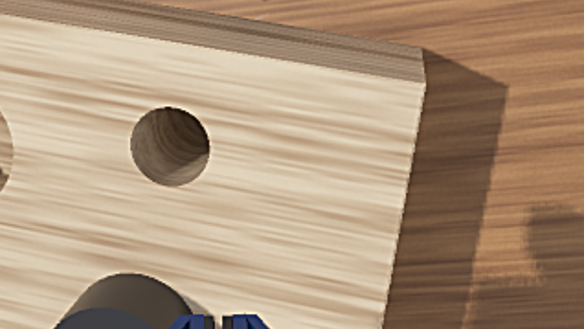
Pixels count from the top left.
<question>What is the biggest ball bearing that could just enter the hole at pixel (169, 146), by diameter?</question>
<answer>16 millimeters</answer>
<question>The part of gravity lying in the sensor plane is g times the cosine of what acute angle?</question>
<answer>73°</answer>
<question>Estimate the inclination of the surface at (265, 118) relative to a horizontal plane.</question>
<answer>0°</answer>
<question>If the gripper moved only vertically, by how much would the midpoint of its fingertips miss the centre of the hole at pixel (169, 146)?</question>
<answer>26 millimeters</answer>
